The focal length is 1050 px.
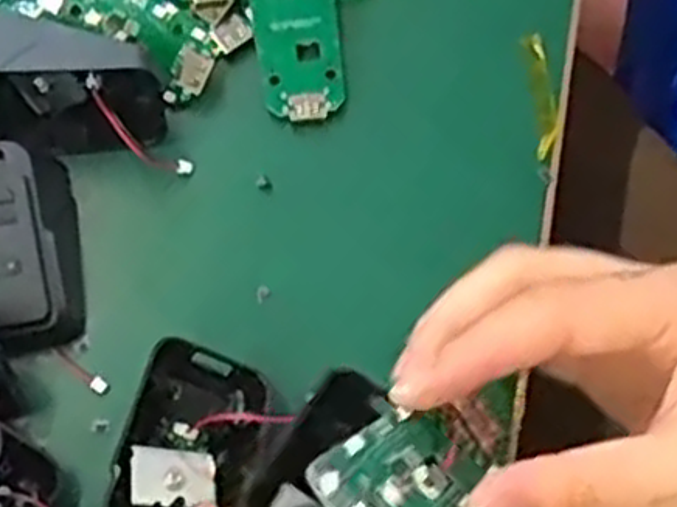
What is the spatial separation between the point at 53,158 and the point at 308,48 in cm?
10.1

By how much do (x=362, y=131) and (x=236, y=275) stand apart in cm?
7.2

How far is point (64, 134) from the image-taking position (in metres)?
0.375

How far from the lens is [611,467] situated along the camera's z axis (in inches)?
10.06

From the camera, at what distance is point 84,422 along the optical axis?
346 millimetres

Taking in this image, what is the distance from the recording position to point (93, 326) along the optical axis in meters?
0.358

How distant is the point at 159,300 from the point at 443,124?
122 millimetres

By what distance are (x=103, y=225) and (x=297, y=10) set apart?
10.8 centimetres

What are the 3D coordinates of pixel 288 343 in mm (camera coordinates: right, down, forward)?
(-18, 31, 363)

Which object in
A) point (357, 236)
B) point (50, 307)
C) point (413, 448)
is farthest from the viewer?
point (357, 236)

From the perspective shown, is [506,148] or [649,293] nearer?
[649,293]

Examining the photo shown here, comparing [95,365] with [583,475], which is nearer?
[583,475]

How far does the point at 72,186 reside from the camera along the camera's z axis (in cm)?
37.2

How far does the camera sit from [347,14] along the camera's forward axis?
15.57 inches

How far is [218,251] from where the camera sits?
0.367m

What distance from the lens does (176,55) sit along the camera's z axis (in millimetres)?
375

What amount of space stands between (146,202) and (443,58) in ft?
0.403

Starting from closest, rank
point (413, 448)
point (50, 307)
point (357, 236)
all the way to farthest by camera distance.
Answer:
point (413, 448), point (50, 307), point (357, 236)

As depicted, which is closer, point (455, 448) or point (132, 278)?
point (455, 448)

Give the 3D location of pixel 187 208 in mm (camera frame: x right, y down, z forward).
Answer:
(-54, -16, 371)

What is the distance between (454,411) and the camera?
26.5 centimetres

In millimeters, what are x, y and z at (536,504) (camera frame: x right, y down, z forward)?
(47, 60, 252)
